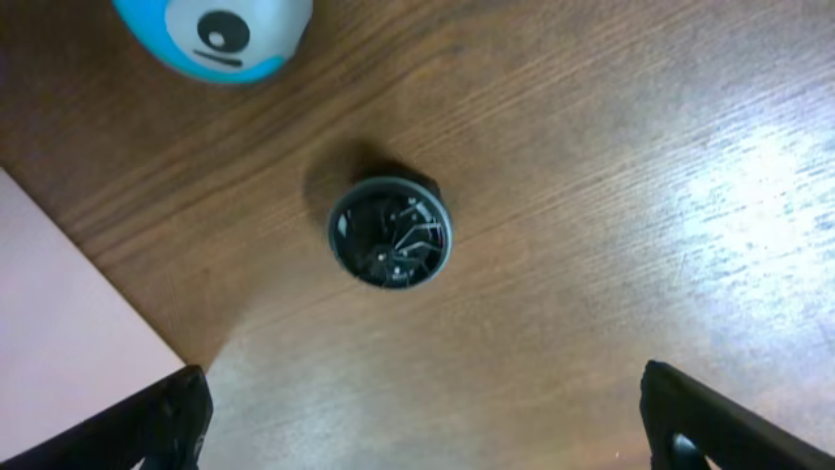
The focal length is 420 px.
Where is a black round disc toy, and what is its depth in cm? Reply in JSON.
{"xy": [389, 223], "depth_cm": 17.2}
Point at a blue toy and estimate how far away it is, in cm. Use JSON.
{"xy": [225, 39], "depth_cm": 12.1}
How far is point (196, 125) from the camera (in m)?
0.19
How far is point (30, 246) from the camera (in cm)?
23.1
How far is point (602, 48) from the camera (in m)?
0.16
